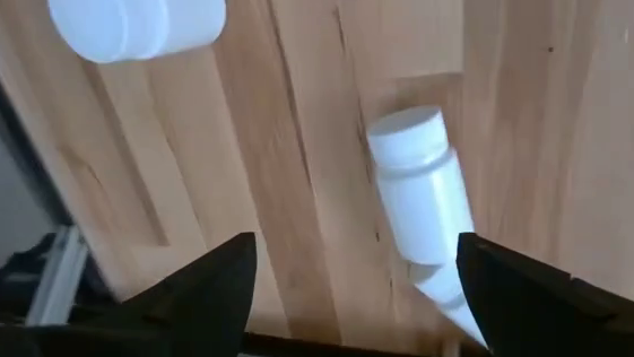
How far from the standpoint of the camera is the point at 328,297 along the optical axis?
27.7 cm

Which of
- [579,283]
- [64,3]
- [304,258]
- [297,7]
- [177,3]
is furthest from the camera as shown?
[304,258]

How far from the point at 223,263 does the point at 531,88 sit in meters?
0.163

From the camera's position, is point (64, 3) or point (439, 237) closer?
point (64, 3)

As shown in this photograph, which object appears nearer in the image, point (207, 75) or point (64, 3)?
point (64, 3)

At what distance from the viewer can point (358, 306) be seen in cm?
27.1

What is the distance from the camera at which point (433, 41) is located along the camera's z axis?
0.573 feet

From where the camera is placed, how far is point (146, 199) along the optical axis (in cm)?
28.8

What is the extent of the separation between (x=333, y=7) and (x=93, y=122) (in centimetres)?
19.7

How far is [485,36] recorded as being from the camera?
167mm

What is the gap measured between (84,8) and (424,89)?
150 millimetres

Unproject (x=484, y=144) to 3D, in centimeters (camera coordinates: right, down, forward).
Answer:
(8.7, -1.8, 18.9)

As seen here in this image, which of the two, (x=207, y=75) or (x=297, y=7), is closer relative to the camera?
(x=297, y=7)

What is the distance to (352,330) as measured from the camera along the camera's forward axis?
11.19 inches

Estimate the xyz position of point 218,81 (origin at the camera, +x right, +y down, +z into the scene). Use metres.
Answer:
(-0.058, -0.057, 0.220)

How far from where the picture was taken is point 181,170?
0.261 metres

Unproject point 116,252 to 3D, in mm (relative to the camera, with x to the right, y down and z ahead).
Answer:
(-180, 67, 334)

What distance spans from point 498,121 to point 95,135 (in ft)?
0.891

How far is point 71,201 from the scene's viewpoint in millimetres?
321

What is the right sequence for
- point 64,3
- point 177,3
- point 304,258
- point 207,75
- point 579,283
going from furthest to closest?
point 304,258 > point 207,75 > point 177,3 > point 64,3 > point 579,283

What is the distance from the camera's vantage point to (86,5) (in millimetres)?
137

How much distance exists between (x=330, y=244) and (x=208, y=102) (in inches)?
4.80

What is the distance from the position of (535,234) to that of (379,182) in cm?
10.0
